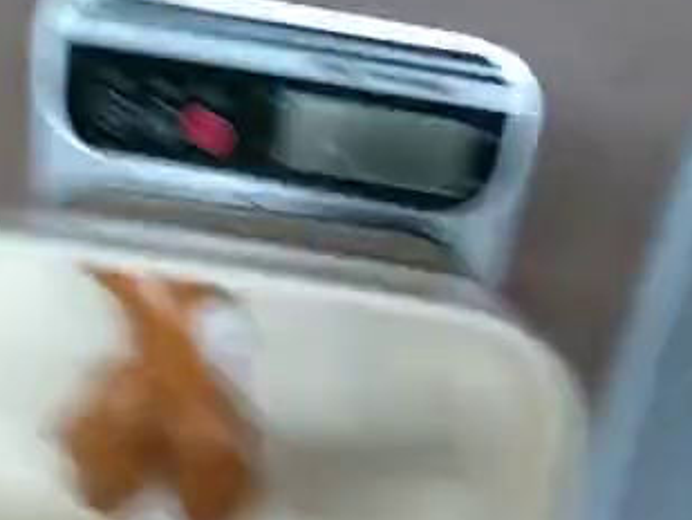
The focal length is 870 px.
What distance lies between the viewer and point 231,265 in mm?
209

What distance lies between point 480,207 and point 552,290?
44 millimetres

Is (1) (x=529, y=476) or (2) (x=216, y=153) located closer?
(1) (x=529, y=476)

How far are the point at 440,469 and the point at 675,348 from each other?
9.4 cm

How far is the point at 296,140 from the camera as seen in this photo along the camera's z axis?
26.8 centimetres

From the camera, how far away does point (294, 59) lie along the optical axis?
26.3 cm

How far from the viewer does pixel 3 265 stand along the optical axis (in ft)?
0.874

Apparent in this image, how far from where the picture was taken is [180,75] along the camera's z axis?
0.266 metres

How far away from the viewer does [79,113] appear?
0.271 m

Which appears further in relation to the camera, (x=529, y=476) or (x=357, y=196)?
(x=357, y=196)

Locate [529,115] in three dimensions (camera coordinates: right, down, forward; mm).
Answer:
(54, -42, 262)

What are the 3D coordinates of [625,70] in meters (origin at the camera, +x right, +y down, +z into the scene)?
(0.085, -0.057, 0.273)

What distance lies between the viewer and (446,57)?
0.261 m

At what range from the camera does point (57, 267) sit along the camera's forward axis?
10.40 inches

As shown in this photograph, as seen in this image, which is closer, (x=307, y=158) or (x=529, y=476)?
(x=529, y=476)

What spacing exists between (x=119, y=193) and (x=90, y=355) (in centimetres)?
5.2

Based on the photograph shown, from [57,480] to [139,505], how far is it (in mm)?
31

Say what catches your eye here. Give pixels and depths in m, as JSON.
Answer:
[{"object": "scale", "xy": [278, 128], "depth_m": 0.268}]
